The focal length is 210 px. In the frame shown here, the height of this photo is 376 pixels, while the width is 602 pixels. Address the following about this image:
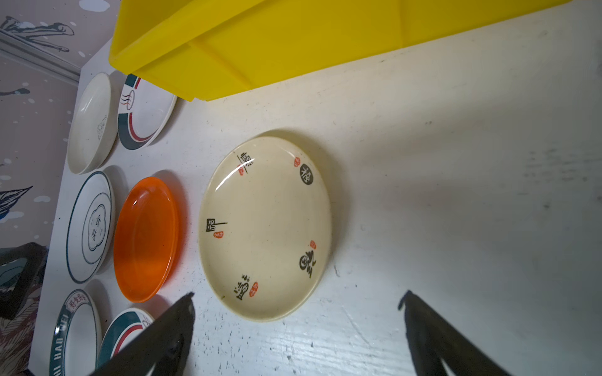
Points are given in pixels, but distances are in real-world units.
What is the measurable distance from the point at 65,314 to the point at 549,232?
0.634 m

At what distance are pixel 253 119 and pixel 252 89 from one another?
0.035m

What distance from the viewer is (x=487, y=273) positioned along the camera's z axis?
4.88 inches

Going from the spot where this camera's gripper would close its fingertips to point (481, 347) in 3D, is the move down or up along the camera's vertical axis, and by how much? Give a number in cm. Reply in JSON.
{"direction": "down", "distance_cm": 3.7}

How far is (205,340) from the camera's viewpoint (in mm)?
223

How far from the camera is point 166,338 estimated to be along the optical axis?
0.242 ft

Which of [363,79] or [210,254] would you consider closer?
[363,79]

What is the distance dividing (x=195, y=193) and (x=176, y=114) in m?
0.129

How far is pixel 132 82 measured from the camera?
14.94 inches

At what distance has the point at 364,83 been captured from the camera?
0.178m

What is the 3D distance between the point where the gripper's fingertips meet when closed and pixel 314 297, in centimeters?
8.6

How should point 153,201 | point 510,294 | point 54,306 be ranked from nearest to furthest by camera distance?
1. point 510,294
2. point 153,201
3. point 54,306

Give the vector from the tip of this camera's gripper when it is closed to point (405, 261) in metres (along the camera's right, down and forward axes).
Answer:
(0.073, -0.001, 0.050)

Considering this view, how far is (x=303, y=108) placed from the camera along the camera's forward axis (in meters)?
0.205

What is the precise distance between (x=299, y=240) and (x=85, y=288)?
17.65 inches

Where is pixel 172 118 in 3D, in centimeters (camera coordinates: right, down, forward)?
(-19.3, -9.3, 31.9)

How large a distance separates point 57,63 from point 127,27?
25.21 inches

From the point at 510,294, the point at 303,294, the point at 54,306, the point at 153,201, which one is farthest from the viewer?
the point at 54,306

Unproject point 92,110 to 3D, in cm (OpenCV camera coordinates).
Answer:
(-46.2, -15.4, 47.0)

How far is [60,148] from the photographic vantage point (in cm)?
59.4

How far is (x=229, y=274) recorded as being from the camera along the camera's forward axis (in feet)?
0.696

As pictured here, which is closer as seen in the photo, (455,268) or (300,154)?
(455,268)

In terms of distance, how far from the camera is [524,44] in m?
0.131

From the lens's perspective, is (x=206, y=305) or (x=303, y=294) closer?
(x=303, y=294)

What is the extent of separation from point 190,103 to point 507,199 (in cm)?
35.0

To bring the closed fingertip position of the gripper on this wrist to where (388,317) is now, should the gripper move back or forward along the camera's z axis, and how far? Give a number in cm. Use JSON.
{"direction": "forward", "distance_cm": 5.1}

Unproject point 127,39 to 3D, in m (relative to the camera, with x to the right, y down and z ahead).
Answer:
(-0.175, -0.139, 0.215)
